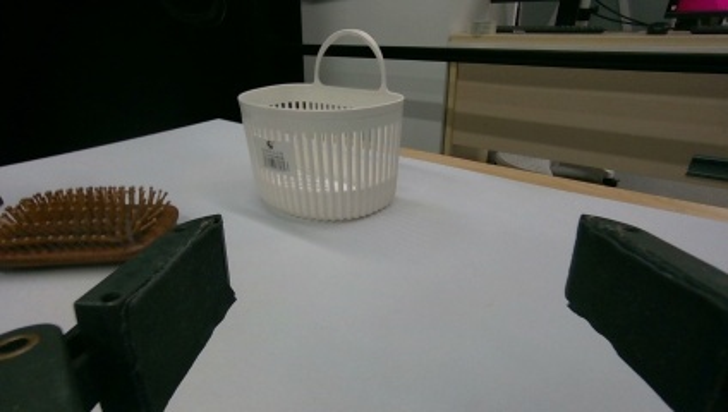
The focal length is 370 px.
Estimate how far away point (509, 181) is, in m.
0.417
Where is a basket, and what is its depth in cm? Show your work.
Position in the image: (321, 150)
Opposite edges: (248, 144), (401, 113)
Apparent span = √((401 − 248)² + (144 − 113)²) = 156 px
Actual span ≈ 13.9 cm
Depth = focal length × actual span / apparent span = 370 × 13.9 / 156 = 33.0 cm
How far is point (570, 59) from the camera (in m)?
0.955
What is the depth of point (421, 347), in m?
0.202
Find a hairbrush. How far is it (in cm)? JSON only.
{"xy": [81, 225], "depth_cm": 27.0}
